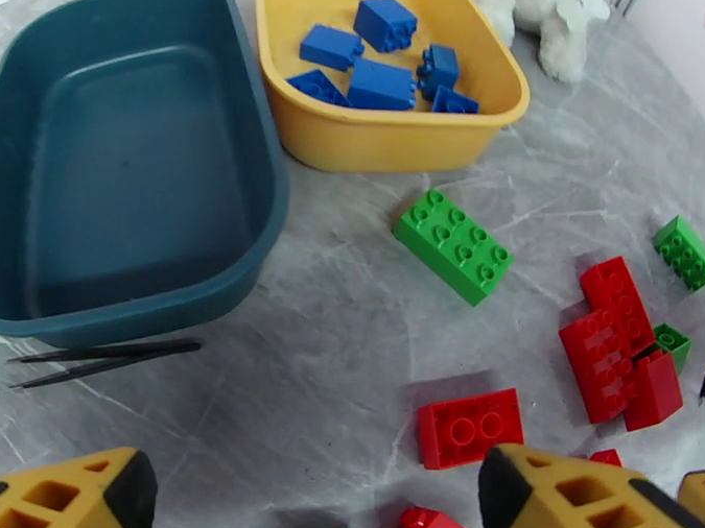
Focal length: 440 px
[request] If I tell the robot to shift its gripper leftward in the camera frame, will that help it reach the blue brick at column 385, row 23?
[reply] no
[request] Treating the picture as a map oriented with south at the top, which is further south: the small green brick at column 457, row 250 or the blue brick at column 385, row 23?
[reply] the blue brick
[request] Turn the image a quarter turn anticlockwise: which of the blue brick at column 385, row 23 or the small green brick at column 457, row 250 is then nearer the left-hand edge?
[reply] the blue brick
